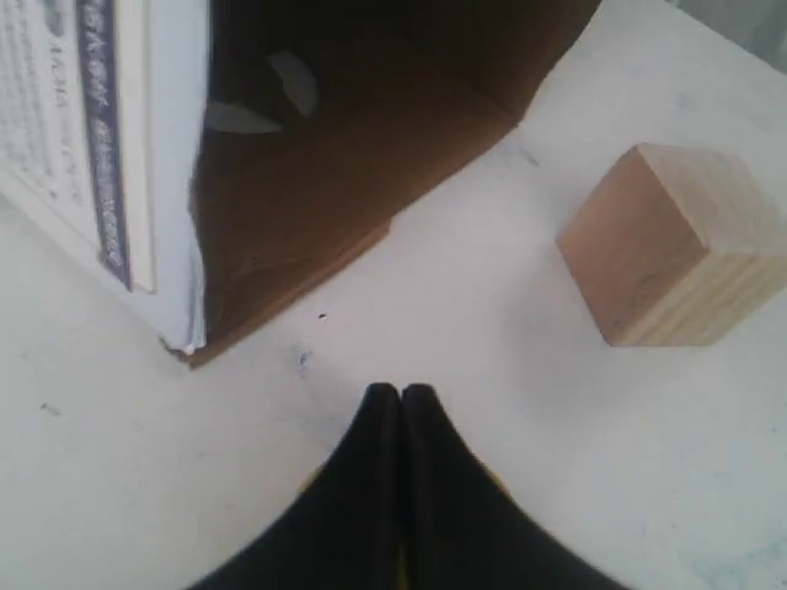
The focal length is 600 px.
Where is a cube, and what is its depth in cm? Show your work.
Pixel: (670, 246)
Edge pixels: (589, 310), (756, 181)
Apparent size = sqrt((756 - 589)^2 + (310 - 181)^2) = 211 px
Physical size ≈ 8.3 cm
Depth = focal length * physical size / apparent size = 600 * 8.3 / 211 = 23.6 cm
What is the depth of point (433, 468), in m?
0.085
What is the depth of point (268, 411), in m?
0.184
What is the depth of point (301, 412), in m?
0.186
